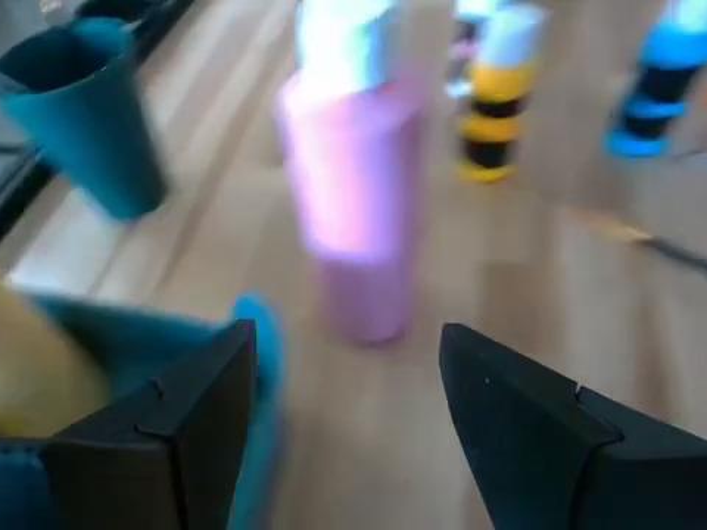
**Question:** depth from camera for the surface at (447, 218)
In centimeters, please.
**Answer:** The camera is 30.0 centimeters from the surface at (447, 218).

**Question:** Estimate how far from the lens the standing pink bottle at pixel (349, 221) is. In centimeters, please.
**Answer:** Around 17.5 centimeters.

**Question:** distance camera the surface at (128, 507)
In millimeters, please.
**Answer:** 44 millimeters.

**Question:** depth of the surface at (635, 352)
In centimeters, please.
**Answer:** That's 24.0 centimeters.

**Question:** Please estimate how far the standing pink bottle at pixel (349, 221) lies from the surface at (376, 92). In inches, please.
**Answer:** approx 1.9 inches

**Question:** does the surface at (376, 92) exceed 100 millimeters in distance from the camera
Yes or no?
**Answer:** Yes.

